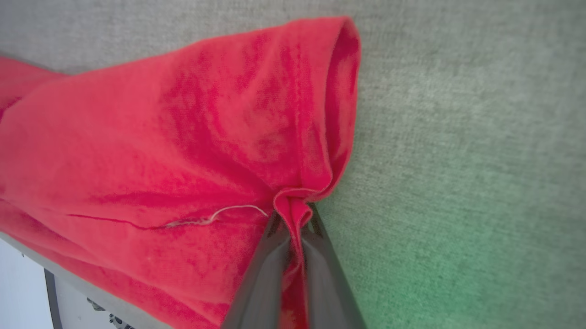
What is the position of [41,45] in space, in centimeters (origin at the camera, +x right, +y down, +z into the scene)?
(-13.7, -6.5, 11.5)

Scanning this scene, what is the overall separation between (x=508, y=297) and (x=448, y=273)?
0.021 m

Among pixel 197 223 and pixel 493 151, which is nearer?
pixel 493 151

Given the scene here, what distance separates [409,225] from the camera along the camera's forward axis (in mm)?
78

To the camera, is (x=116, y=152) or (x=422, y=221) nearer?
(x=422, y=221)

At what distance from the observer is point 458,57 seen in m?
0.065

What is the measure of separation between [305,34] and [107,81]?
0.087 metres

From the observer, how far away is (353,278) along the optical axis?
8.8 cm

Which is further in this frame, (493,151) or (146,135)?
(146,135)

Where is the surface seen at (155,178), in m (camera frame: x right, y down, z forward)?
(-0.060, 0.007, 0.100)

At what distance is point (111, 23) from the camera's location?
0.320 ft

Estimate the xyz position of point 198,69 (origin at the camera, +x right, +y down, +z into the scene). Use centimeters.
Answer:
(-3.3, -3.3, 7.9)

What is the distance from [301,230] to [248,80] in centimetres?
5.3

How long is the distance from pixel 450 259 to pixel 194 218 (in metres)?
0.100

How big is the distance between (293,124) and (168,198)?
68mm

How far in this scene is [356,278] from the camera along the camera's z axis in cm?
8.8

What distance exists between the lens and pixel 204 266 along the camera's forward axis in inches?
3.88

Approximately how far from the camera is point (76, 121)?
0.341 feet

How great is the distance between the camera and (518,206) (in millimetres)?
67

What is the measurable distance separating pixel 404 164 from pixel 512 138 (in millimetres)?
31

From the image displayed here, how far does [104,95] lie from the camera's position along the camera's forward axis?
9.5 cm
